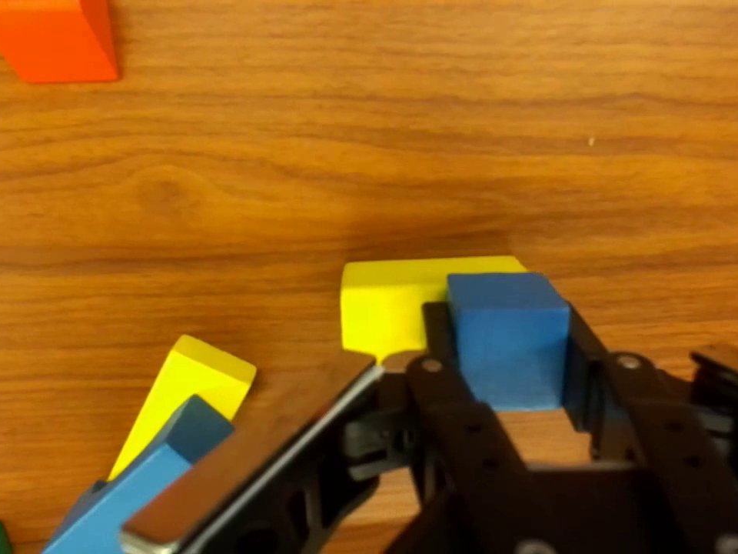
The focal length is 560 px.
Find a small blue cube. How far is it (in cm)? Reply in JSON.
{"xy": [510, 346], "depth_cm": 14.3}
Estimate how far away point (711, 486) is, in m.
0.084
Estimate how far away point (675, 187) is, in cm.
19.1
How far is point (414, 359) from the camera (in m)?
0.130
